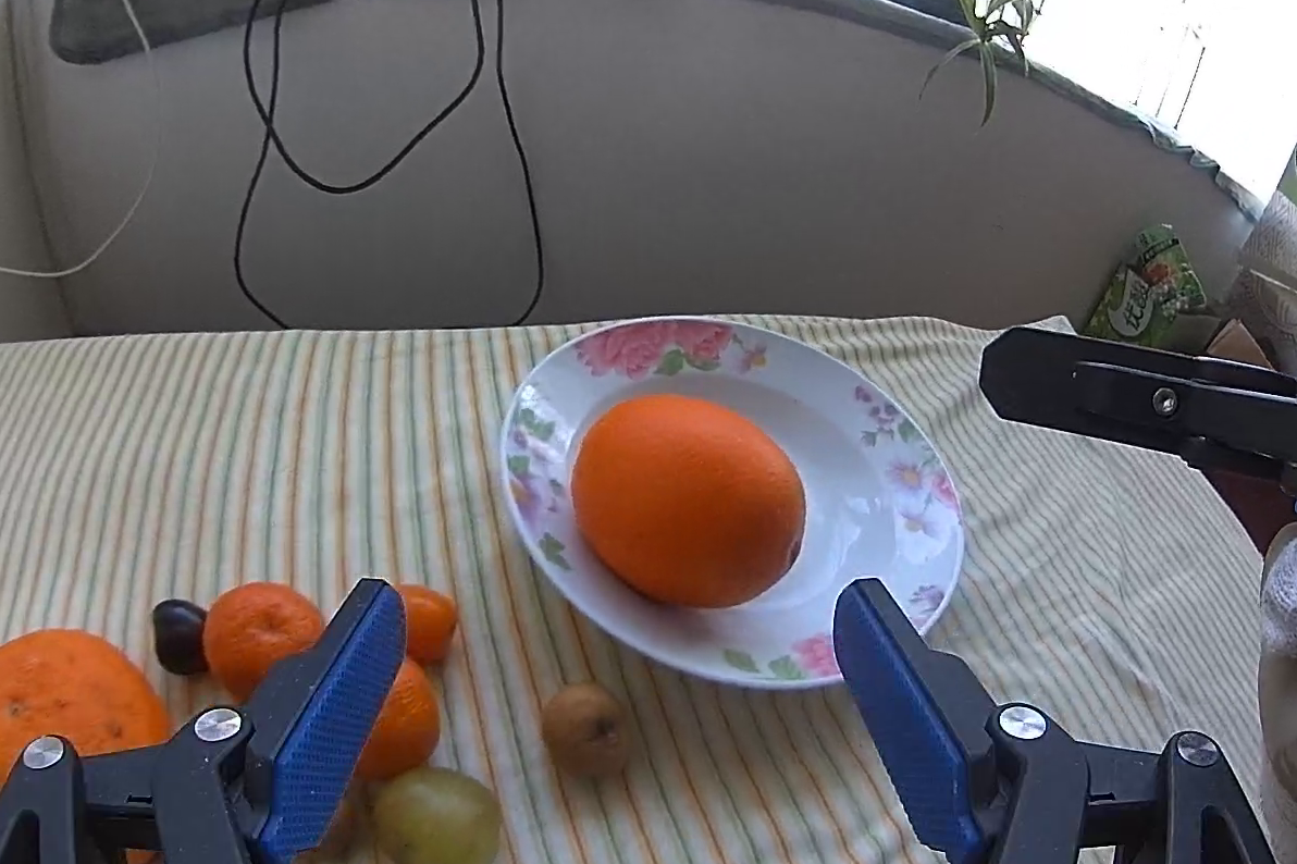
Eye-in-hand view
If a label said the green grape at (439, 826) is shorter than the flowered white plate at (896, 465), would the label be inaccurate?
No.
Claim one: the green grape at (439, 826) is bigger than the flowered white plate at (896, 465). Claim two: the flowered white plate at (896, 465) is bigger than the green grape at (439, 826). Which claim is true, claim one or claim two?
Claim two.
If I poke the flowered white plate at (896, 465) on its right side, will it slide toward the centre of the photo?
Yes.
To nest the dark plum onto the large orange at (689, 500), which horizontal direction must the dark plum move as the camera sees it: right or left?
Right.
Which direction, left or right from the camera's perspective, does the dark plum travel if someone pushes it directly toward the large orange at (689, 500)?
Right.
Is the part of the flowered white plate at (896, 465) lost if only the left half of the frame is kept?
Yes.
